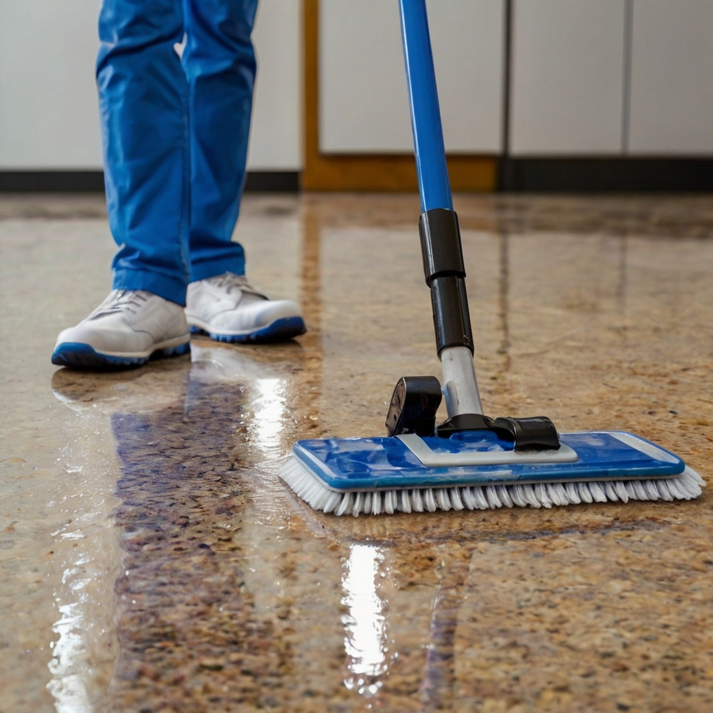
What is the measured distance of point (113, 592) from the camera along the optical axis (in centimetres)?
56

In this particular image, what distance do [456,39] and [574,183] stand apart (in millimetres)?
832

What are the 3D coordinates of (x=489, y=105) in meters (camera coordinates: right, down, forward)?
(0.59, -1.11, 4.17)

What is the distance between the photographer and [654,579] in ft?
1.90

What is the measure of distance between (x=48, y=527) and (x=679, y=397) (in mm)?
668

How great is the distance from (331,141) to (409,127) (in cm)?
36

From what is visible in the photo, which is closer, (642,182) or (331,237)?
(331,237)

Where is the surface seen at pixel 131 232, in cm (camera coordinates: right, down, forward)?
(-29, -16, 122)

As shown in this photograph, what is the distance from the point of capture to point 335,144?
4215 millimetres

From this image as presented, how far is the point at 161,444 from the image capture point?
0.86m

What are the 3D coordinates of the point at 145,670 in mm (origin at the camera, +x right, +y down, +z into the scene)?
(-107, 159, 479)

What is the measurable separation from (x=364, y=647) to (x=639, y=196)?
3808mm

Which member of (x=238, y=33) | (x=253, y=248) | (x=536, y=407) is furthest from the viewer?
(x=253, y=248)

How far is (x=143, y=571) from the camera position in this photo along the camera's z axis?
0.59 m

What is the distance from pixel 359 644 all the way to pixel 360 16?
3886 millimetres

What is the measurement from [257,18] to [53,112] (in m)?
0.97

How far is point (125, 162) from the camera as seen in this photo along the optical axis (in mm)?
1208

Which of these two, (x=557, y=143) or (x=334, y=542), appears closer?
(x=334, y=542)

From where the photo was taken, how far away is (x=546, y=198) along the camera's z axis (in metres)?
3.92

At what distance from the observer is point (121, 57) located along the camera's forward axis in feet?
3.90

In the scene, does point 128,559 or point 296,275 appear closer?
point 128,559

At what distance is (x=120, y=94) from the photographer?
1.19m

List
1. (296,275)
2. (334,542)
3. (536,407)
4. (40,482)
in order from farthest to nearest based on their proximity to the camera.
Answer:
(296,275)
(536,407)
(40,482)
(334,542)
